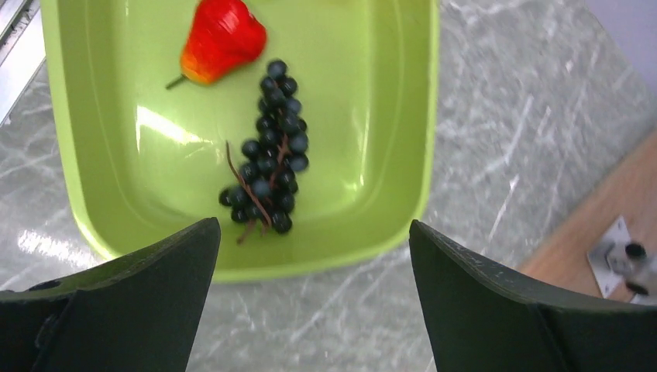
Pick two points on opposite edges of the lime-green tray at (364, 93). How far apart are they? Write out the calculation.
Actual size ≈ 28.0 cm
Edges: (59, 141), (434, 141)
Size in the image = 434 − 59 = 375 px
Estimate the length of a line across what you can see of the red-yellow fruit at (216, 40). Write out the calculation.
Actual size ≈ 5.6 cm
Edges: (190, 31), (259, 55)
Size in the image = √((259 − 190)² + (55 − 31)²) = 73 px
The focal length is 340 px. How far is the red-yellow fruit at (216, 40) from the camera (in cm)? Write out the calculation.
Distance from the camera = focal length × actual size / size in the image = 340 × 5.6 / 73 = 26.1 cm
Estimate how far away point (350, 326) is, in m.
0.383
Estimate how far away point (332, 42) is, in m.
0.339
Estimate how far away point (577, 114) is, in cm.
49.7
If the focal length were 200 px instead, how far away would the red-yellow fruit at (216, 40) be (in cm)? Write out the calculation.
Distance from the camera = focal length × actual size / size in the image = 200 × 5.6 / 73 = 15.3 cm
